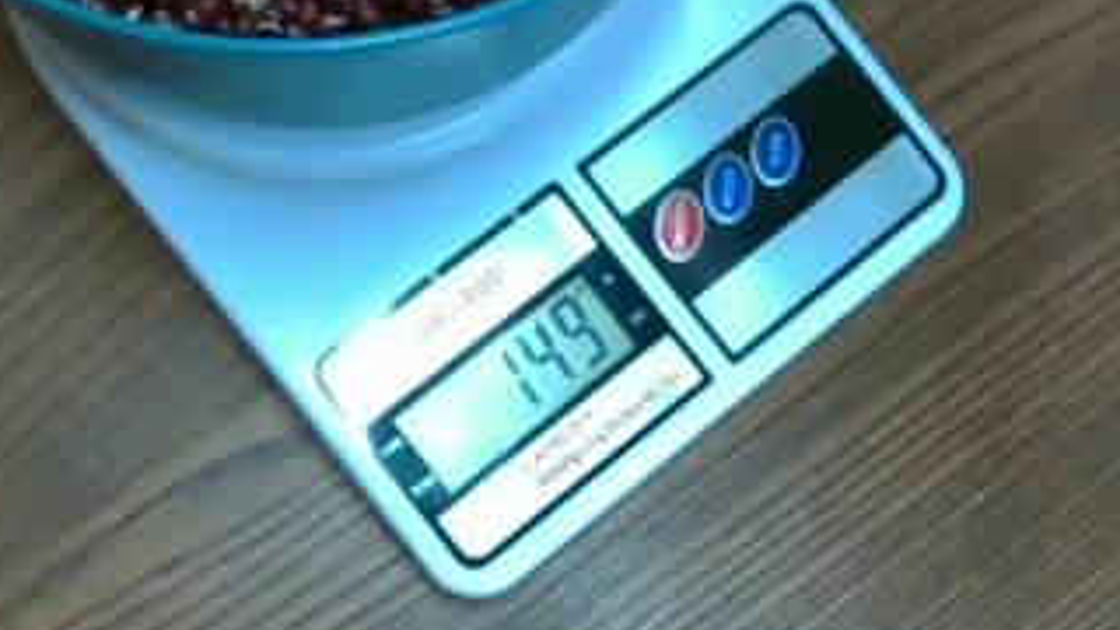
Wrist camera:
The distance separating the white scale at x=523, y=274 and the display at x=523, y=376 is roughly 2 cm.
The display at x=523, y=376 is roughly 2 cm across.
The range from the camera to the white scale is 25 cm.
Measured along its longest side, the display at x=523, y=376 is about 5 cm.
